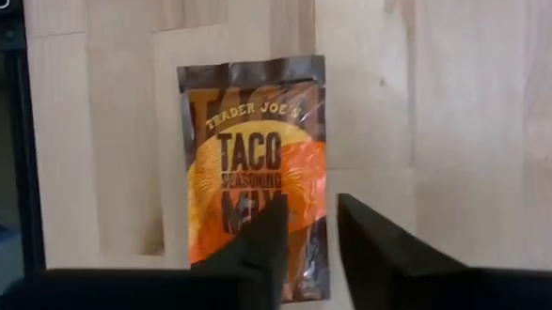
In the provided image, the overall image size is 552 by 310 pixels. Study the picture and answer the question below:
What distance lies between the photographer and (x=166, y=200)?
0.182 m

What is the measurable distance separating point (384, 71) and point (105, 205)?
7.13 inches

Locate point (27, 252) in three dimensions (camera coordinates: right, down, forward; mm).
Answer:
(-170, 67, 210)

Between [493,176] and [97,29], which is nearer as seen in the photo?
[493,176]

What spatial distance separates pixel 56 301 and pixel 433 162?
0.149 metres

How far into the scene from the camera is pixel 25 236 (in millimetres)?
209

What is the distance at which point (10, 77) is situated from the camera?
0.649 ft

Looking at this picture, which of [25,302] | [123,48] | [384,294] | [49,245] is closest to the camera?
[25,302]

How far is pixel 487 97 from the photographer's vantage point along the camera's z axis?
0.136m

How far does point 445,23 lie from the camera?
5.43 inches

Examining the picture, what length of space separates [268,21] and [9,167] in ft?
0.650

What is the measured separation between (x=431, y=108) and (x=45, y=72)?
8.96 inches

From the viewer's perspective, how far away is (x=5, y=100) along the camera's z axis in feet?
0.658

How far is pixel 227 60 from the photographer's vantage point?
164 millimetres

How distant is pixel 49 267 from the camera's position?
0.679 ft

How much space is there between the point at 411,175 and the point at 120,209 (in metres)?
0.170

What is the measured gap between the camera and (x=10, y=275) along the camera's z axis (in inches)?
8.49

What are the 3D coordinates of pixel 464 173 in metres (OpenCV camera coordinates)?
(0.090, 0.009, 0.142)

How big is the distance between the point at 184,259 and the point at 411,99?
0.155 meters

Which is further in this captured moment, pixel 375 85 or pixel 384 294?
pixel 375 85

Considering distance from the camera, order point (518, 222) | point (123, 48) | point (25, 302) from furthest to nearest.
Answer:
point (123, 48), point (518, 222), point (25, 302)

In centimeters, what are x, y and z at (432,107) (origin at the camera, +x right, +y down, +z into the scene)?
(7.5, -2.3, 14.2)

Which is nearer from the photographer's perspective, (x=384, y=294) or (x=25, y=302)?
(x=25, y=302)
